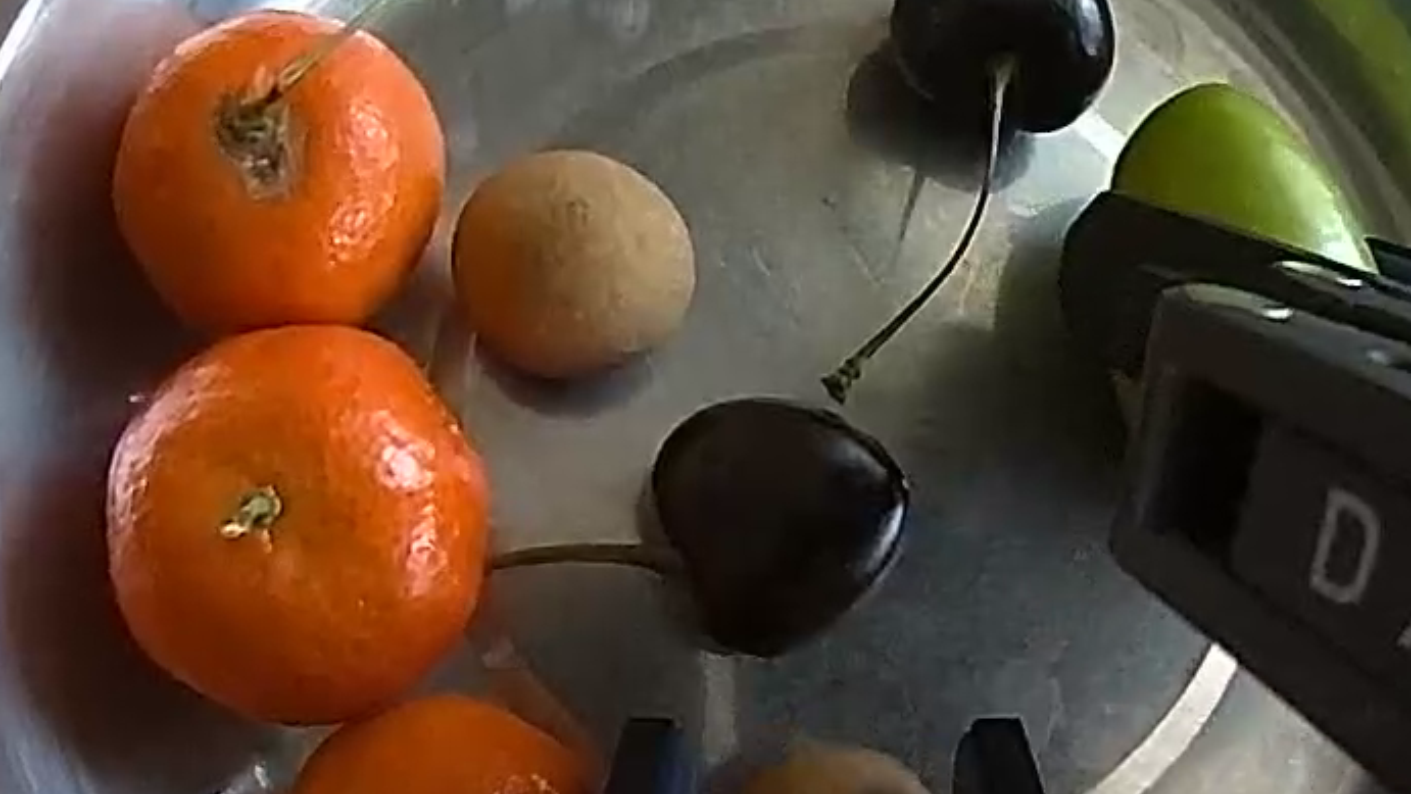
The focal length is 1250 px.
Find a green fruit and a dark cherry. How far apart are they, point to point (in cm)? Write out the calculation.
Green fruit: at (1209, 154), depth ≈ 14.3 cm
Dark cherry: at (779, 503), depth ≈ 13.2 cm
Difference in the image plane ≈ 6.6 cm
Depth difference = 14.3 − 13.2 = 1.1 cm
Distance = √(difference in the image plane² + depth difference²) = √(6.6² + 1.1²) = 6.7 cm
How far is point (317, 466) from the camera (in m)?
0.11
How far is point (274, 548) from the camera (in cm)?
10.6
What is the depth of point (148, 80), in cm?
11.8
